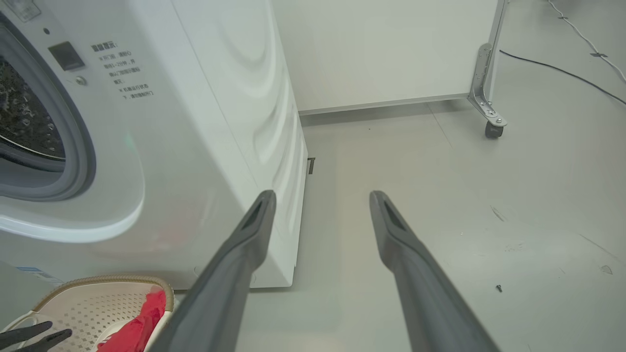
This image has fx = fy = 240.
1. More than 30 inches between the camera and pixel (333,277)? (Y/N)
N
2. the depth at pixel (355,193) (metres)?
Relative to the camera, pixel (355,193) sits at a depth of 0.629 metres.
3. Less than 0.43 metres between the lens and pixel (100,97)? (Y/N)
Y
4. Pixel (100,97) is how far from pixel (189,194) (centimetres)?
From pixel (189,194) to pixel (100,97) it is 12.2 centimetres.
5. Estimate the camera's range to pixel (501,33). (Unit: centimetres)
From the viewpoint of this photo, pixel (501,33) is 63.9 centimetres away.
